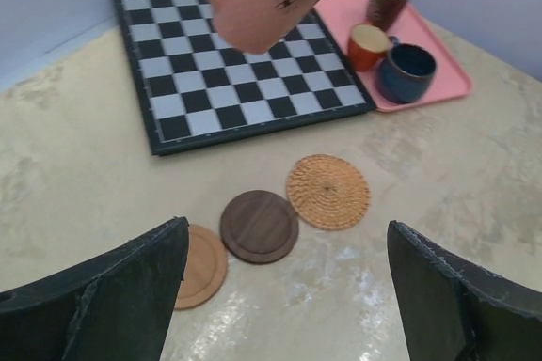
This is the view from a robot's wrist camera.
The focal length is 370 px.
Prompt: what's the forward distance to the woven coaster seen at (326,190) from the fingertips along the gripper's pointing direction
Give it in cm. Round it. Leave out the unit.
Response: 21

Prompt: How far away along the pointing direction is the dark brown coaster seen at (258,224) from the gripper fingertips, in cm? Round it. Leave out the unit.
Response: 15

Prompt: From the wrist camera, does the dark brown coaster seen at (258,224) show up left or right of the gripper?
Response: left

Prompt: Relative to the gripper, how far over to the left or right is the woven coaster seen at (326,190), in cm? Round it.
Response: right by 3

